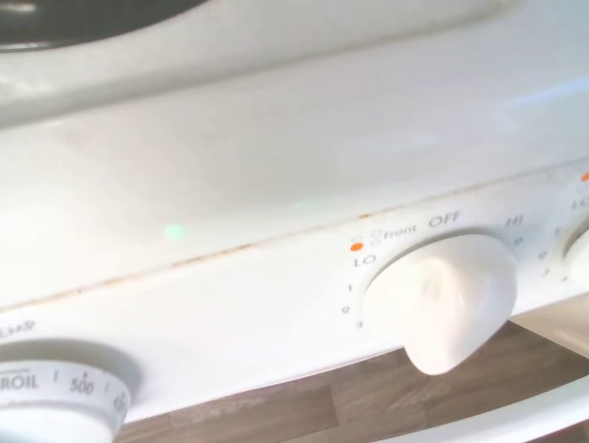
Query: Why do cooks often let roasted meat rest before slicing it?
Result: Resting helps the meat hold on to more of its juices when it is cut.
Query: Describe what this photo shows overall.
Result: This is a close, tilted view of the front of a white electric stove, with control knobs along its panel. A dark burner is partly visible at the top left, and a seam with brownish stains runs along the stove. Below the panel, a wood-look floor and a white bar can be seen.
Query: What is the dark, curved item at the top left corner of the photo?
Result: It looks like part of a stove burner.
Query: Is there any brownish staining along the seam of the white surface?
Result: Yes, there is.
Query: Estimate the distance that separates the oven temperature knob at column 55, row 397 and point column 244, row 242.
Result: Going straight from the oven temperature knob at column 55, row 397 to point column 244, row 242 covers 2.5 inches.
